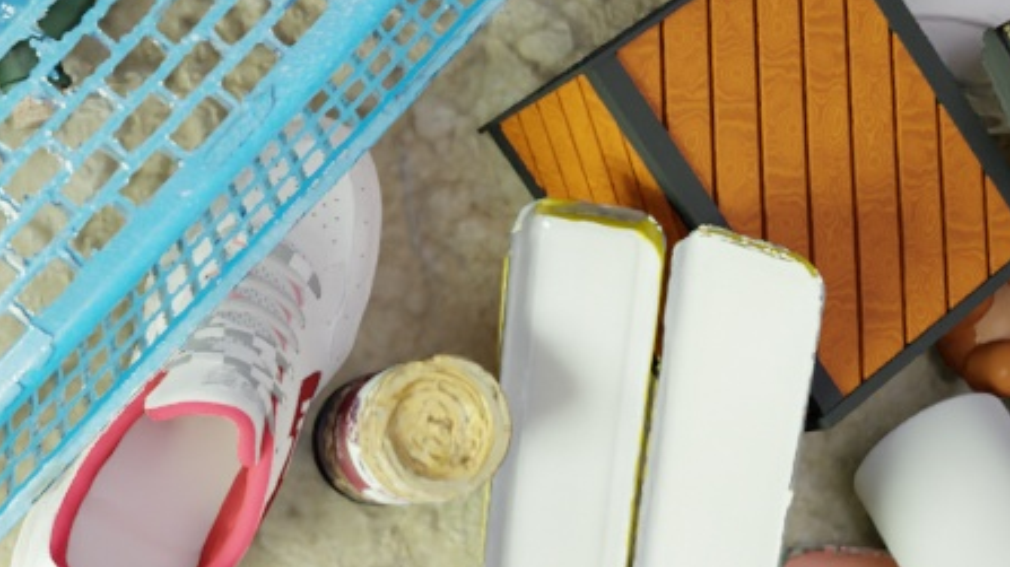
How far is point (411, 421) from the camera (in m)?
0.80
